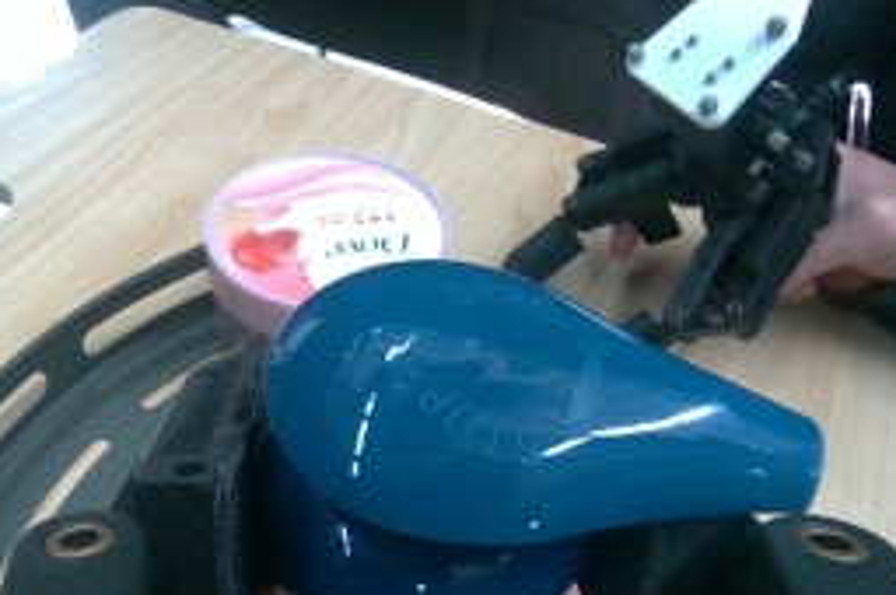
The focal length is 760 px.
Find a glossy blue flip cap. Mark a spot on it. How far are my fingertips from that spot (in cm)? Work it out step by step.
Where the fingertips would meet: pixel (404, 439), depth ~ 11.4 cm
Glossy blue flip cap: pixel (484, 421), depth ~ 7.5 cm
Ahead = object depth - fingertip depth = 7.5 - 11.4 = -3.9 cm
Right of the fingertips ~ 0.5 cm
Down from the fingertips ~ -0.4 cm
Total distance = sqrt(ahead**2 + right**2 + down**2) = sqrt((-3.9)**2 + 0.5**2 + (-0.4)**2) = 4.0 cm
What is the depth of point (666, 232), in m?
0.371
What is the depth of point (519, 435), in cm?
7.4
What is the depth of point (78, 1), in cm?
132.8
